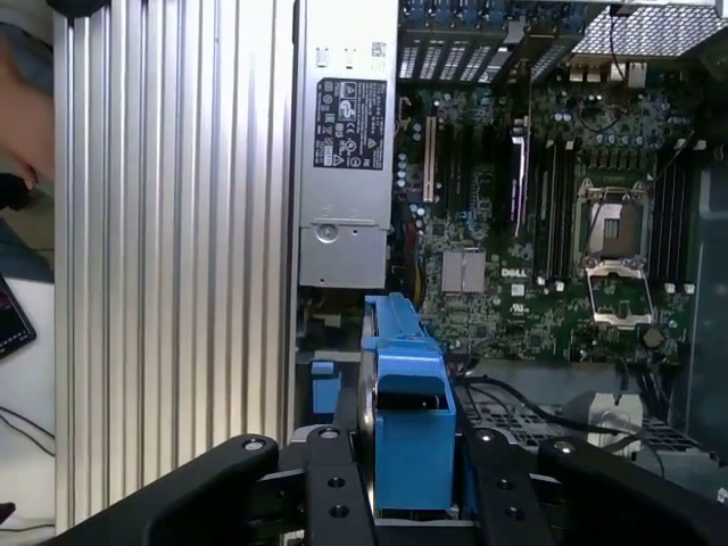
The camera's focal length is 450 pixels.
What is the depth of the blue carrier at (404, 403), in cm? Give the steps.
Physical span: about 2.2 cm
Edges: (373, 405), (454, 400)
Apparent span = sqrt((454 - 373)^2 + (405 - 400)^2) = 81 px
Depth = focal length * physical span / apparent span = 450 * 2.2 / 81 = 12.2 cm
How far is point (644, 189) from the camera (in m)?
0.47
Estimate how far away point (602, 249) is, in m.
0.47
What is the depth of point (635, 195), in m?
0.47
